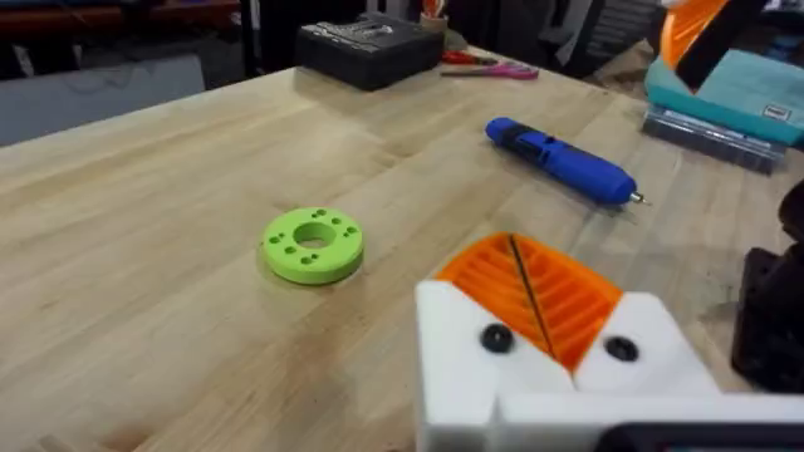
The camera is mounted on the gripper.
(1) Guess how far the blue screwdriver is from the lens. A rough figure will do. Reply in plain English.
Solution: I'd estimate 22 in.
(2) Is the width of the blue screwdriver above 0.8 in?
Solution: yes
(3) From end to end, how long is the blue screwdriver? A rough figure will do. Reply in plain English.
Solution: About 8 in, I think.
(4) Tell me the distance from the viewpoint to the black box. A rough figure will do. Reply in plain English.
Solution: Somewhere near 28 in.
